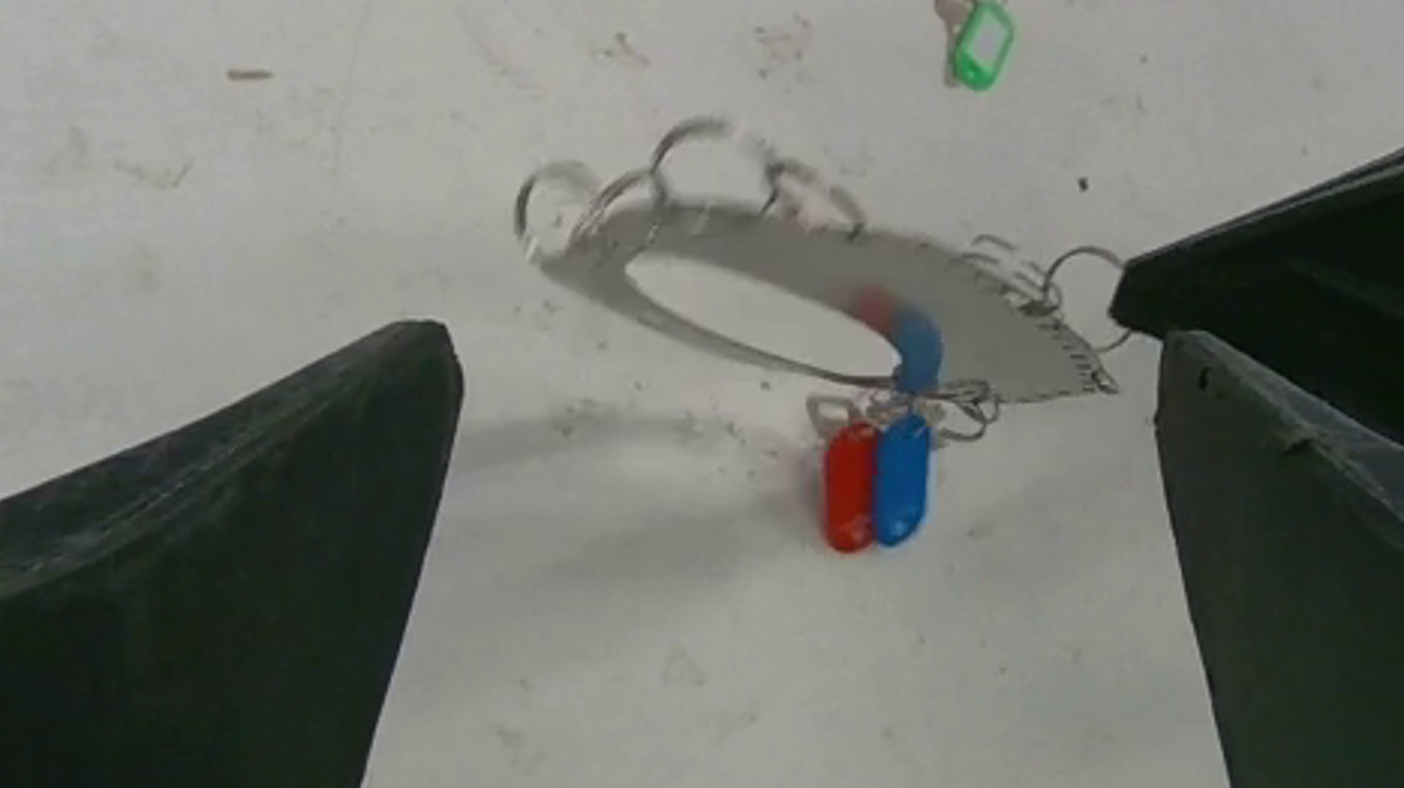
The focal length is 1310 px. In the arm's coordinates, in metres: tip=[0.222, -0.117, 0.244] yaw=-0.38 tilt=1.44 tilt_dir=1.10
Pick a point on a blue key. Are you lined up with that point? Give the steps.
Blue key: pixel (906, 467)
Where the gripper would land if it went straight down: (326, 672)
Gap right in the picture: about 0.163 m
Gap up in the picture: about 0.078 m
Picture right, in the arm's axes = (cos(yaw), sin(yaw)) = (cos(-0.38), sin(-0.38)) = (0.929, -0.371)
Picture up, in the arm's axes = (-sin(yaw), cos(yaw)) = (0.371, 0.929)
Move = gap right * picture right + gap up * picture up = 0.163 * (0.929, -0.371) + 0.078 * (0.371, 0.929) = (0.180, 0.012) m
Goal = tip + move = (0.222, -0.117) + (0.180, 0.012) = (0.402, -0.105) m
Length of the move = sqrt(0.180^2 + 0.012^2) = 0.180 m
Lined up (within 0.02 m)? 0.180 >= 0.02, so no
